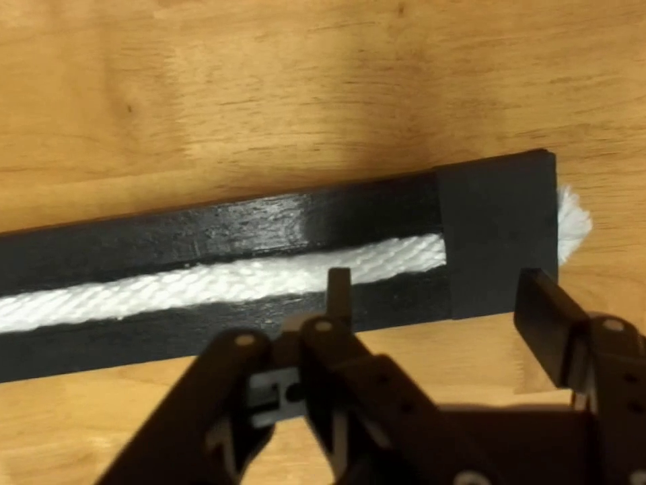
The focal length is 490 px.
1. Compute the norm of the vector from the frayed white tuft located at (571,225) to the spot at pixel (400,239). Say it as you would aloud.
eight centimetres
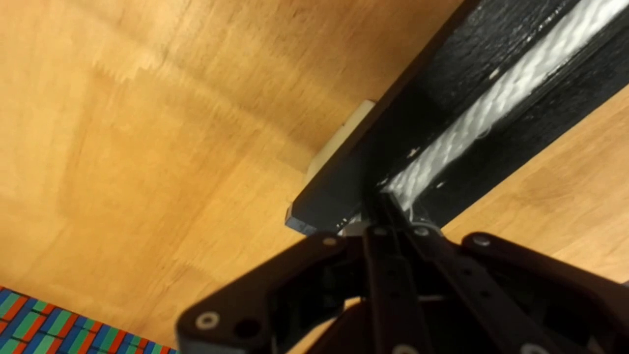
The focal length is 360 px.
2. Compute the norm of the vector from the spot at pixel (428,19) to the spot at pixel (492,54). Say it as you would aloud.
six centimetres
